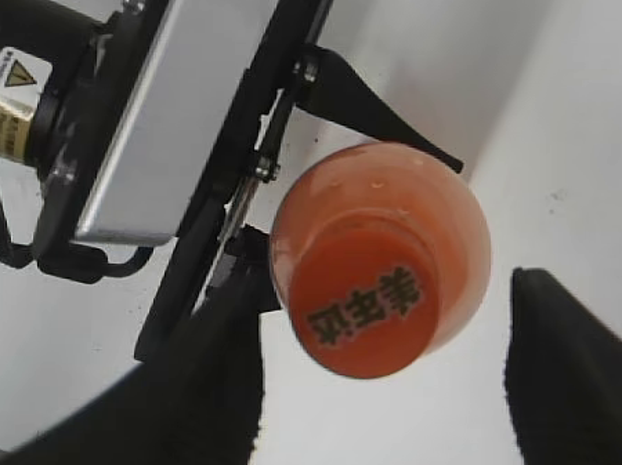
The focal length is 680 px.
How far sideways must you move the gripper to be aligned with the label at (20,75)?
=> Approximately 11.1 cm left.
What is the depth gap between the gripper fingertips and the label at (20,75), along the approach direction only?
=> Looks like 11.0 cm.
